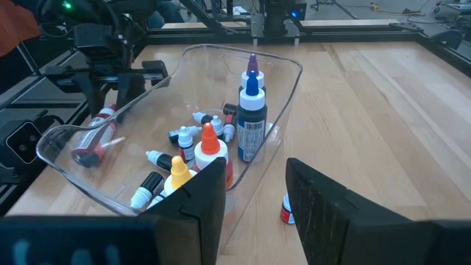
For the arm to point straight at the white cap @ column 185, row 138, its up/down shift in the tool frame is 59 millimeters down.
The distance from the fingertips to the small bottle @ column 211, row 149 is 84 millimeters.
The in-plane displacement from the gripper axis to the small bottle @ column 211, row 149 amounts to 30 millimeters left and 23 millimeters down.
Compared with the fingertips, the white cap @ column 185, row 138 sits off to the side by 74 millimeters left.
